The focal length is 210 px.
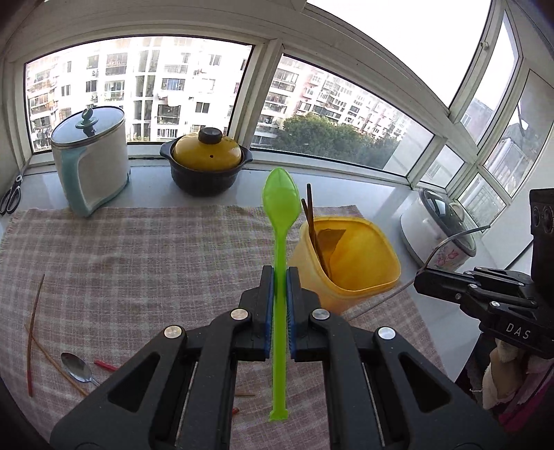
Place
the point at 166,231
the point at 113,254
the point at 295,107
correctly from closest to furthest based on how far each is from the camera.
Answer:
the point at 113,254 < the point at 166,231 < the point at 295,107

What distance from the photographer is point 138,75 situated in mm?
323

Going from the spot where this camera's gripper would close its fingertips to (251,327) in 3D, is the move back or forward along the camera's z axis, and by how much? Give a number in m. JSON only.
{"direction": "back", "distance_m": 0.054}

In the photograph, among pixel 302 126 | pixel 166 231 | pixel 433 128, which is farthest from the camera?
pixel 433 128

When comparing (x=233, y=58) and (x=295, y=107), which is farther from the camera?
(x=295, y=107)

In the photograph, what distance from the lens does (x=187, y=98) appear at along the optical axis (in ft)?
1.377

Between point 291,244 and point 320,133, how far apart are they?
1.296 ft

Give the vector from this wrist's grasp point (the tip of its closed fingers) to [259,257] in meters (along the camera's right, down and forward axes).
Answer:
(-0.033, 0.034, 0.243)

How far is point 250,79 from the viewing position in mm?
401

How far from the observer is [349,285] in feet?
1.153

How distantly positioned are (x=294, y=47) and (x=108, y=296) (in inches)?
22.78

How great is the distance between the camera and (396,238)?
57.3 cm

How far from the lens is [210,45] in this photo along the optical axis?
1.096 feet

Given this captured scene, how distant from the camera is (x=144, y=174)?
0.416 m

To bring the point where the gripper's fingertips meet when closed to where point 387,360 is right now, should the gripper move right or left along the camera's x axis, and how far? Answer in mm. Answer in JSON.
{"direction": "right", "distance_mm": 36}

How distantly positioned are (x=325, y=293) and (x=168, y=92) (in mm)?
515

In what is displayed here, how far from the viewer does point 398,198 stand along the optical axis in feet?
2.600

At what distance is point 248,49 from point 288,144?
1.035ft

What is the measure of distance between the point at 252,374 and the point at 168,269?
0.201 m

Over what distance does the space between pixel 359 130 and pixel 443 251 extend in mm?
476

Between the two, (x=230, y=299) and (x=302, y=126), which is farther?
(x=302, y=126)

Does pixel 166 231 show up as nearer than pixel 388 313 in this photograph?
Yes

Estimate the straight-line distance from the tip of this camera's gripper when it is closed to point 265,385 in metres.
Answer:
0.213

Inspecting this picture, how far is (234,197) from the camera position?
1.528ft

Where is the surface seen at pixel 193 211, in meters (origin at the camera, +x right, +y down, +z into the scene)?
(-0.164, -0.014, 0.394)

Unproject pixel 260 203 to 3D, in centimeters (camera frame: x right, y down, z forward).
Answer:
(-3.9, -3.3, 48.0)

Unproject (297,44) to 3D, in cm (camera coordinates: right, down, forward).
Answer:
(4.2, -37.1, 34.1)
